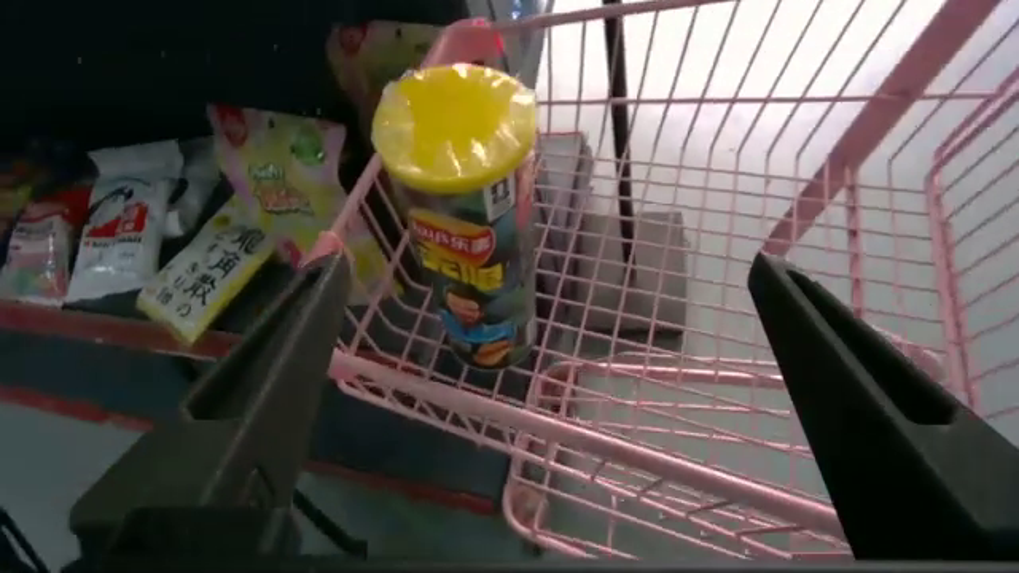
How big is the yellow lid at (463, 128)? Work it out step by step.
Real span ≈ 6.8 cm
Endpoints: (373, 128), (535, 128)
Span in pixels = 535 - 373 = 162 px
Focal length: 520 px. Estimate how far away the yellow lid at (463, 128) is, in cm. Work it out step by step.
Depth = focal length × real span / span in pixels = 520 × 6.8 / 162 = 21.8 cm
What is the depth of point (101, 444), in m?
1.080
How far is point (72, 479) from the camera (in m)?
1.061
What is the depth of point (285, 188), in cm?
46.5
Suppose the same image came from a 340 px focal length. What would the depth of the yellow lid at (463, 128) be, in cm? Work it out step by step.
Depth = focal length × real span / span in pixels = 340 × 6.8 / 162 = 14.3 cm
